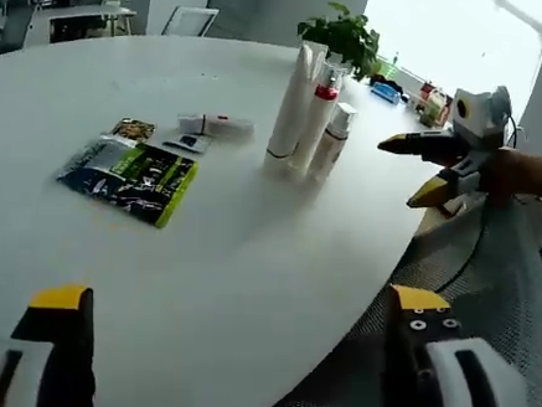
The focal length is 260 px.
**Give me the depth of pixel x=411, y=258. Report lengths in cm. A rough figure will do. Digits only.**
35

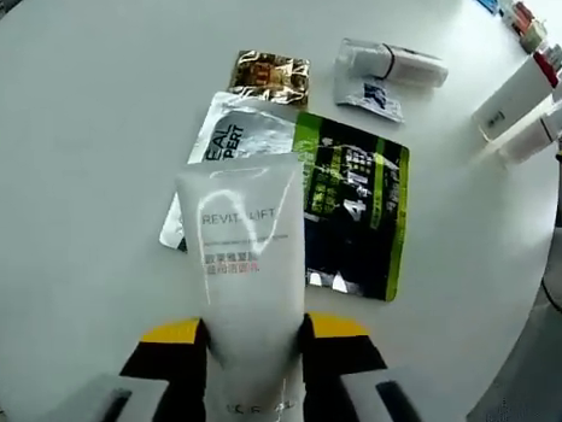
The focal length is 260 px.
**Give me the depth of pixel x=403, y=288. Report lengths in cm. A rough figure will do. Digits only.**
16

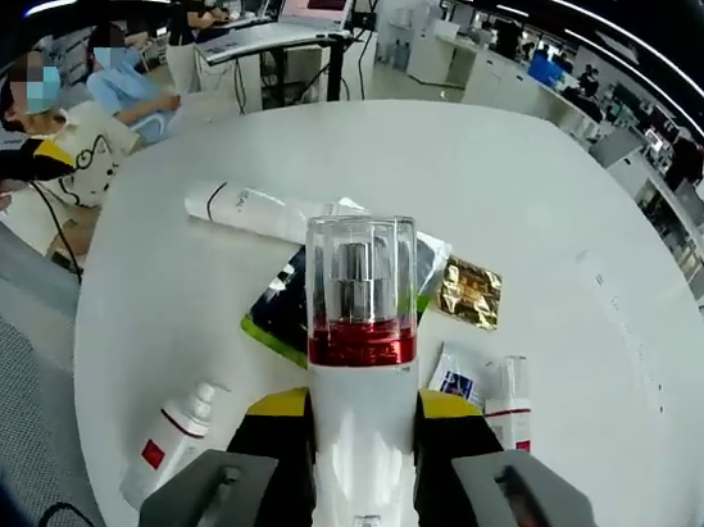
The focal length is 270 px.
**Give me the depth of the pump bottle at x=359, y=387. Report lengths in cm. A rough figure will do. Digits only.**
8

